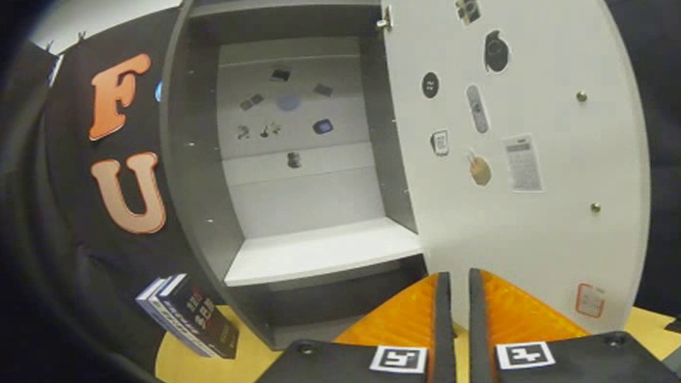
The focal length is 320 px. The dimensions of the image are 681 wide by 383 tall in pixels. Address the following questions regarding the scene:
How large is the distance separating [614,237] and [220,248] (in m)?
0.603

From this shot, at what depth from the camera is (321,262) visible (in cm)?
55.2

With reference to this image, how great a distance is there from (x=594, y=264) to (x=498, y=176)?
137mm

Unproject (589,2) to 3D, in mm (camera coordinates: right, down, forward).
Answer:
(152, -148, 124)

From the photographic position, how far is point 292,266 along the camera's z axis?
0.554 meters

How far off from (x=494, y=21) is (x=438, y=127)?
173mm

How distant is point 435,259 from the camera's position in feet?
1.587

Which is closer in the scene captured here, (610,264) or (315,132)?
(610,264)

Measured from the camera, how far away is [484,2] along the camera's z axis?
22.8 cm

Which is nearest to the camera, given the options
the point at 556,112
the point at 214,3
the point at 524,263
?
the point at 556,112

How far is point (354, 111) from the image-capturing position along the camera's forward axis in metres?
0.788

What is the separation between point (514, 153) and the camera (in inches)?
9.72

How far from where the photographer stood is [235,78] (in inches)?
28.69

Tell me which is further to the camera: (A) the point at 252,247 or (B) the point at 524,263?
(A) the point at 252,247

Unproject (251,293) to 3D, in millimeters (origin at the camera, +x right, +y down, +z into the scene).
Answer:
(-217, 258, 666)

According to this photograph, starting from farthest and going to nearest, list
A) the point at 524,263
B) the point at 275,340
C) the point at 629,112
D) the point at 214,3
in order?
the point at 275,340 → the point at 214,3 → the point at 524,263 → the point at 629,112

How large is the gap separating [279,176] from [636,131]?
728 millimetres

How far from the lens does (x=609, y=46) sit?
0.124m

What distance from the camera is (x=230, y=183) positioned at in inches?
29.72

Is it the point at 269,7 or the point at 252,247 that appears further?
the point at 252,247

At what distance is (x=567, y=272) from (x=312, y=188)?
0.643 meters

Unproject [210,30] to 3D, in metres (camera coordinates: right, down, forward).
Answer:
(-0.316, -0.364, 0.554)

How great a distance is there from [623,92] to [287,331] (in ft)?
2.563
